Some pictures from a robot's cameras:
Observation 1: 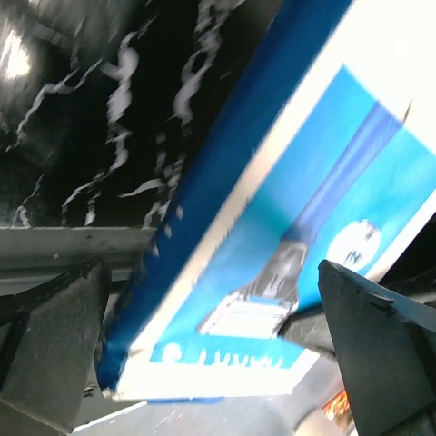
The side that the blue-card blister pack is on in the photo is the right.
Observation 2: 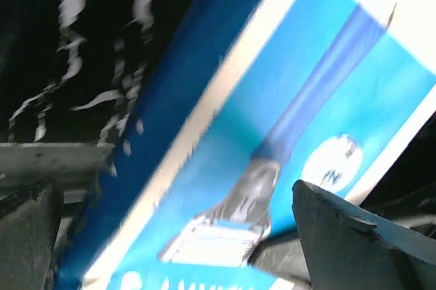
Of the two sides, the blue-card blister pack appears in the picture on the right.
